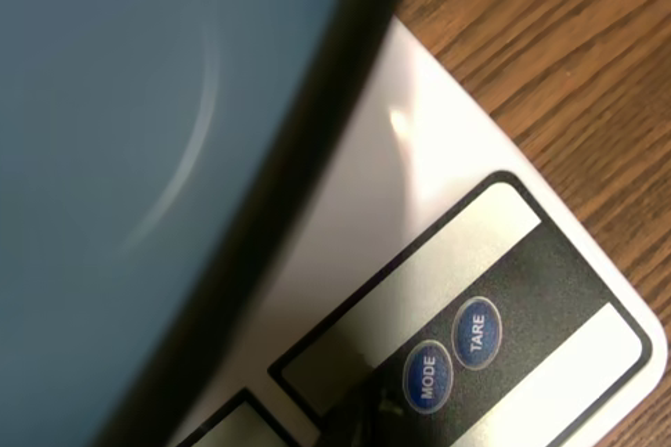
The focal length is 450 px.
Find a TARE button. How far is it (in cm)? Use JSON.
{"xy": [478, 320], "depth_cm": 9.8}
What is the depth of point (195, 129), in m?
0.098
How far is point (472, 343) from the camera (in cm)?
9.8
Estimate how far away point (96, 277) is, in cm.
9.5
